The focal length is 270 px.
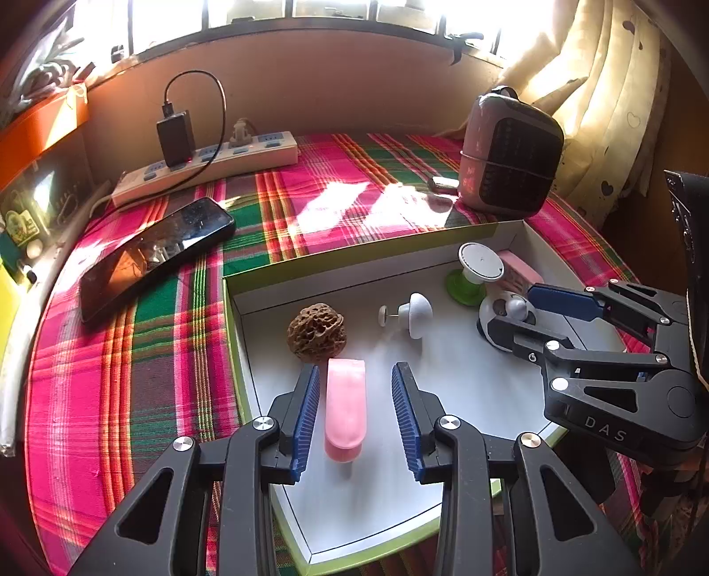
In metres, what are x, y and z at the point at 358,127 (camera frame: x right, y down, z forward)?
(0.007, -0.317, 0.428)

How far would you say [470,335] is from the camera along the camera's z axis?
0.166 m

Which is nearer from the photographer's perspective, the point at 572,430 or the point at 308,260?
the point at 572,430

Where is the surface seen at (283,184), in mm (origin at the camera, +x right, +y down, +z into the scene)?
(-76, -126, 268)

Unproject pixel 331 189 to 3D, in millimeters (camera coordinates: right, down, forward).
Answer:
(-24, -114, 263)

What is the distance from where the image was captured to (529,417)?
131mm

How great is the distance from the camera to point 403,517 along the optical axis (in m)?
0.097

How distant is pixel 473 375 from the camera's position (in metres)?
0.148

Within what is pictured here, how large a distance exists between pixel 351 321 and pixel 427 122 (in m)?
0.482

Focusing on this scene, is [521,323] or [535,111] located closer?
[521,323]

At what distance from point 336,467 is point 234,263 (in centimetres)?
15.5

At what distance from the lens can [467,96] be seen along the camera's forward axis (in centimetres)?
40.3

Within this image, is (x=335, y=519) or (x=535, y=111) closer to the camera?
(x=335, y=519)

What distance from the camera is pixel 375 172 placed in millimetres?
305

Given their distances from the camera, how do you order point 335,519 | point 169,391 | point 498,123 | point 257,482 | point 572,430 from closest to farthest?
point 257,482, point 572,430, point 335,519, point 169,391, point 498,123

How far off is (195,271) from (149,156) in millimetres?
364

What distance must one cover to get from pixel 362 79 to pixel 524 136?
31.7cm

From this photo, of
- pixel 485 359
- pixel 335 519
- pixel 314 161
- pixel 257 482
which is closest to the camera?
pixel 257 482

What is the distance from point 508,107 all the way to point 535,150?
0.177ft

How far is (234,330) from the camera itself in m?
0.130

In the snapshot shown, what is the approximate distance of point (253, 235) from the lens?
0.693ft

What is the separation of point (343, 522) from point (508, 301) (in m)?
0.158

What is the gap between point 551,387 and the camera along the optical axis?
0.277ft
